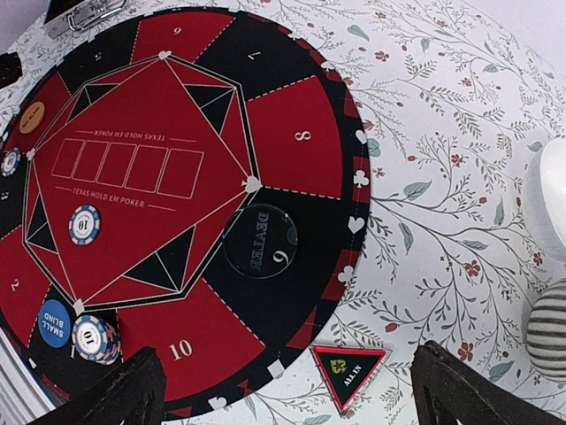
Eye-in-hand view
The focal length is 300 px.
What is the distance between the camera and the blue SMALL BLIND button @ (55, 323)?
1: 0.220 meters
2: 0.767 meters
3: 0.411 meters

1

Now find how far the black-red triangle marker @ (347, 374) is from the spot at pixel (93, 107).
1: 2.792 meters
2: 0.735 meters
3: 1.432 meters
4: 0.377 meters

4

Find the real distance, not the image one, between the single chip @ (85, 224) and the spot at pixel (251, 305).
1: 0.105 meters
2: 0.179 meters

2

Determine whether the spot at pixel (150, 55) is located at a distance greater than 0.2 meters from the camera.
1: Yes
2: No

1

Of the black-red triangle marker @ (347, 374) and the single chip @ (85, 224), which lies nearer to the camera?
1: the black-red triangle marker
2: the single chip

1

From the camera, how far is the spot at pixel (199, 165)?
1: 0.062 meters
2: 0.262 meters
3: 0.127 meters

2

